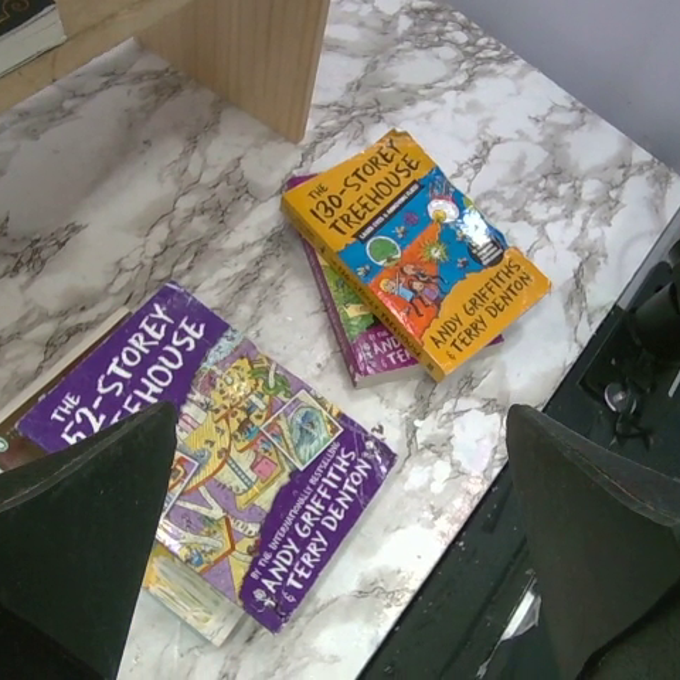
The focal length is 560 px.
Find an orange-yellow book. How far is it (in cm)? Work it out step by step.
Pixel: (438, 275)
Endpoints: (339, 164), (497, 335)
Size in the image = √((497 - 339)² + (335 - 164)²) = 233 px
True size ≈ 19.7 cm
Distance = focal length × true size / size in the image = 560 × 19.7 / 233 = 47.3 cm
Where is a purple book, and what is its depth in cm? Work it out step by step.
Pixel: (278, 473)
Endpoints: (89, 354), (337, 546)
Size in the image = √((337 - 89)² + (546 - 354)²) = 314 px
True size ≈ 19.6 cm
Distance = focal length × true size / size in the image = 560 × 19.6 / 314 = 35.0 cm
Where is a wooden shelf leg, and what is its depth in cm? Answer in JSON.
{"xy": [252, 50], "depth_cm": 48.4}
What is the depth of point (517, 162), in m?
0.61
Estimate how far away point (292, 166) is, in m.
0.53
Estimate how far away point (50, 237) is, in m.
0.43
